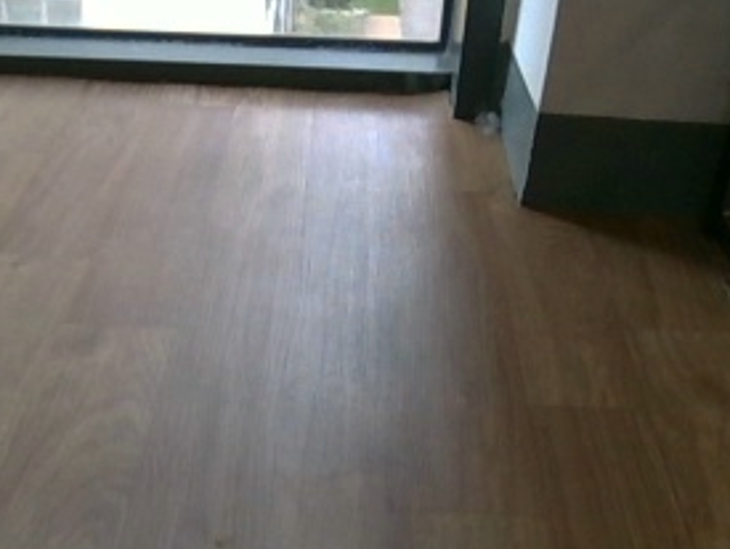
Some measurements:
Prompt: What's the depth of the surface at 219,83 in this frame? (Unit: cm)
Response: The depth is 148.8 centimeters.

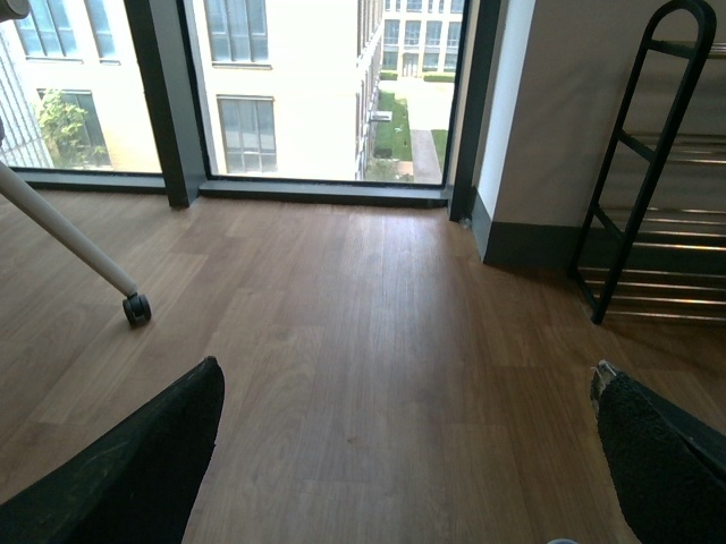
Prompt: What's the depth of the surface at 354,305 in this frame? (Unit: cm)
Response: The depth is 93.6 centimeters.

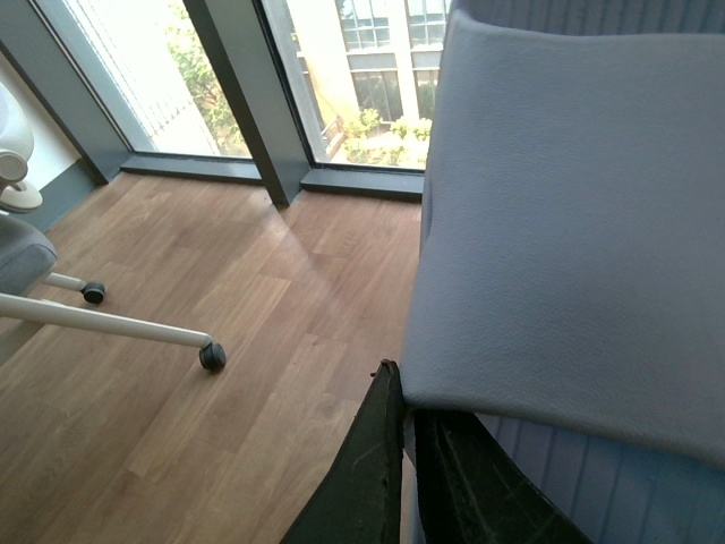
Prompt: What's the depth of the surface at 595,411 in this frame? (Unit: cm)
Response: The depth is 6.6 centimeters.

